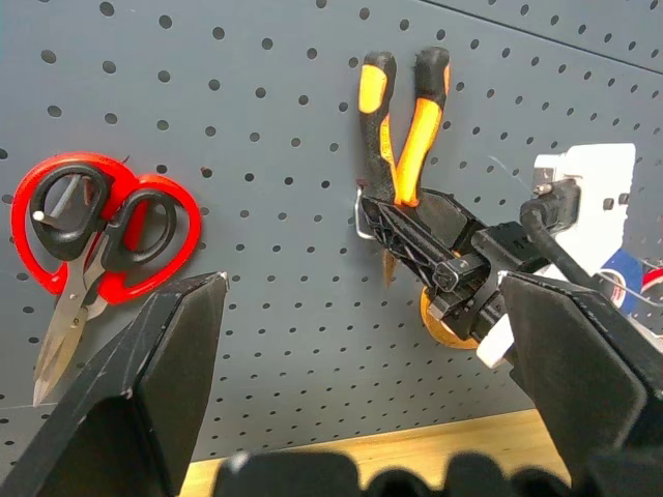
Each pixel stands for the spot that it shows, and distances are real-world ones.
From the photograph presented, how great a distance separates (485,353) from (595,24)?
0.247 meters

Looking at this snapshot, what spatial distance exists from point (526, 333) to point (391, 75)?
0.642ft

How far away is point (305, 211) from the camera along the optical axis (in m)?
0.288

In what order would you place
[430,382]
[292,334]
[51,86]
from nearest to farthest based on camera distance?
[51,86]
[292,334]
[430,382]

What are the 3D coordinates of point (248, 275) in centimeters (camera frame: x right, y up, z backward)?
(-6.1, -1.8, -30.0)

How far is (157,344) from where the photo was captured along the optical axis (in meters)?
0.069

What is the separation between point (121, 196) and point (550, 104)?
0.304 metres

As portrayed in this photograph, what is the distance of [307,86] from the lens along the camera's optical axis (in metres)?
0.245

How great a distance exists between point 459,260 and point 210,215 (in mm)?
157

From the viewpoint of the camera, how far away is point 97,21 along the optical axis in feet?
0.651

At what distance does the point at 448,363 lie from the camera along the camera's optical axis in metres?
0.433

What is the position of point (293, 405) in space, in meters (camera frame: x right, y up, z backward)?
(-0.036, -0.149, -0.393)

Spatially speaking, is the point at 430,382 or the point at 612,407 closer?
the point at 612,407

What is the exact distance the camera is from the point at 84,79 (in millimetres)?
209

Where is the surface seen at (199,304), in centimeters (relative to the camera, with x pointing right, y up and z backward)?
(-2.8, -1.2, -8.7)

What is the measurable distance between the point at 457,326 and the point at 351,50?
0.175m

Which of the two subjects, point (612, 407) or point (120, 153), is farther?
point (120, 153)

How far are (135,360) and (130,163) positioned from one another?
7.85 inches

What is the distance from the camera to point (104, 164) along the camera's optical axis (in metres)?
0.214

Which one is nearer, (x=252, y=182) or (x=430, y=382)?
(x=252, y=182)

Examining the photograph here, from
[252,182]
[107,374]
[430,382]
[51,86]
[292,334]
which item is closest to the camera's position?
[107,374]

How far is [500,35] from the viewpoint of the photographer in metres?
0.267

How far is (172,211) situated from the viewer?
241mm
